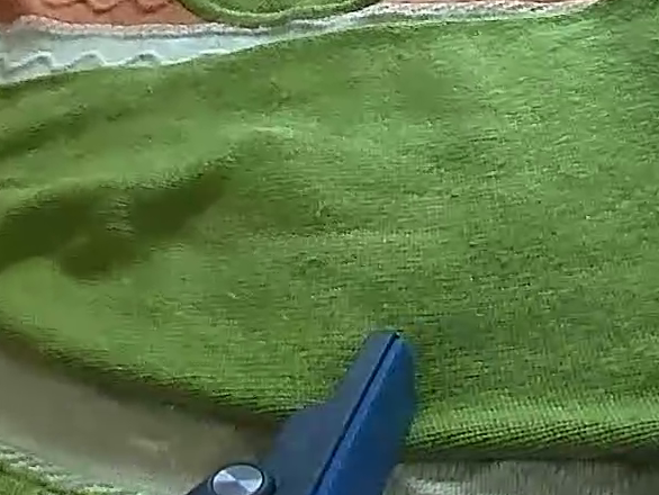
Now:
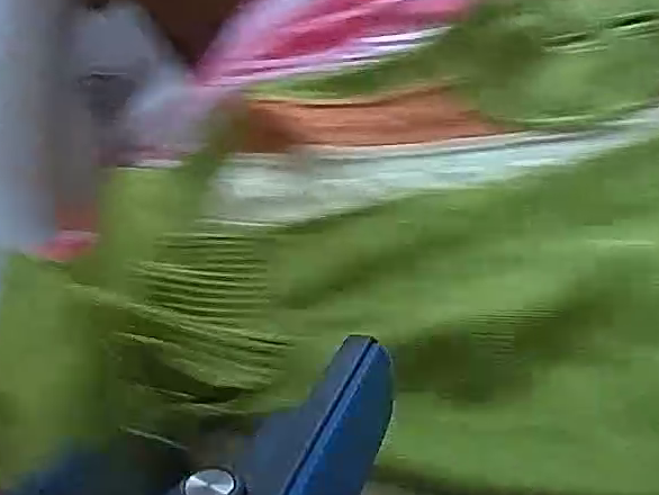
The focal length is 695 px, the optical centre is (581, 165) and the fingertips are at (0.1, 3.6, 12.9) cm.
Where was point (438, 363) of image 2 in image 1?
[62, 229]
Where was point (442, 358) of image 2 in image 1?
[67, 223]
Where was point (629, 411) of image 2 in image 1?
[223, 292]
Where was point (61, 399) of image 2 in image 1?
out of view
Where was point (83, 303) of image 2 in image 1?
out of view
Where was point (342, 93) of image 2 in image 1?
out of view
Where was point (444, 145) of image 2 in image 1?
[144, 29]
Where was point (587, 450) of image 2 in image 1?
[168, 327]
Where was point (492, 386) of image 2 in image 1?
[107, 257]
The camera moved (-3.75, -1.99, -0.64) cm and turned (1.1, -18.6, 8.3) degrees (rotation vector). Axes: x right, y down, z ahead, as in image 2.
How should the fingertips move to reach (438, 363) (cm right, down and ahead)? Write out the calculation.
Match in image 1: (62, 229)
Lens distortion: too large to triangulate
Estimated depth ≈ 17.8 cm
Right of the camera ≈ -3.9 cm
Down from the camera ≈ 5.3 cm
From the fingertips = (right, down, depth) − fingertips = (-3.9, 5.3, 17.8) − (0.1, 3.6, 12.9) = (-4.0, 1.7, 4.9) cm
Is that point where the fingertips would close? no
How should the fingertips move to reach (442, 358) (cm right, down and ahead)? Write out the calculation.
Match in image 1: (67, 223)
Lens distortion: too large to triangulate
Estimated depth ≈ 17.9 cm
Right of the camera ≈ -3.7 cm
Down from the camera ≈ 5.2 cm
From the fingertips = (right, down, depth) − fingertips = (-3.7, 5.2, 17.9) − (0.1, 3.6, 12.9) = (-3.8, 1.6, 5.0) cm
Is that point where the fingertips would close? no
